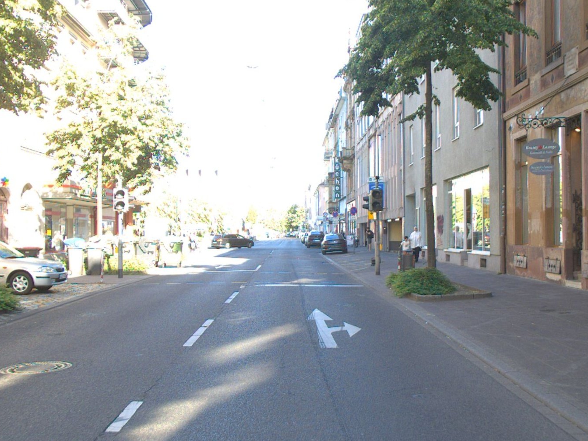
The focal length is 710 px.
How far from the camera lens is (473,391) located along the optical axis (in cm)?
695

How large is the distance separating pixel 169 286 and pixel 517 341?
1308 centimetres

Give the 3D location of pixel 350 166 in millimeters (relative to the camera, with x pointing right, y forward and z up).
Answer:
(5719, 71779, 5262)

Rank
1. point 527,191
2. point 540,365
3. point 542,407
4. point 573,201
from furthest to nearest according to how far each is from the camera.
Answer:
point 527,191
point 573,201
point 540,365
point 542,407

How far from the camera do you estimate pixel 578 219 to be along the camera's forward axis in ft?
54.8

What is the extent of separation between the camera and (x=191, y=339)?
1002 cm

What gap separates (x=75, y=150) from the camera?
28.5 metres

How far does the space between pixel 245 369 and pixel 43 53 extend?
9.65m

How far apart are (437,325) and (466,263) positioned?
1512 centimetres

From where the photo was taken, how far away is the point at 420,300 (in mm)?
15207

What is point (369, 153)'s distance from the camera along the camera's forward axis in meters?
58.2

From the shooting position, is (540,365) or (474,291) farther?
(474,291)

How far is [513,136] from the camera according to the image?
2071 centimetres

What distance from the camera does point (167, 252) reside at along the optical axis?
33.4 m

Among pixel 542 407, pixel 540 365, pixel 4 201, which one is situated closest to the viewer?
pixel 542 407

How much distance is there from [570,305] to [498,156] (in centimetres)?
950

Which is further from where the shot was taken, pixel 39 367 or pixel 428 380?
pixel 39 367

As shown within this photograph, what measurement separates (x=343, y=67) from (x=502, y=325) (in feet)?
29.8

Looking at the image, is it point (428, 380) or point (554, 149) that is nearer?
point (428, 380)

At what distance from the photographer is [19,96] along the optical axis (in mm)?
17939

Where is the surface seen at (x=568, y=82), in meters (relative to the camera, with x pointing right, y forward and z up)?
(6.39, 16.31, 3.04)

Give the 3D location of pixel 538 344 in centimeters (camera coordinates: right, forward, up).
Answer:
(319, 912, -154)

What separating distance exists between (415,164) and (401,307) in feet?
72.6
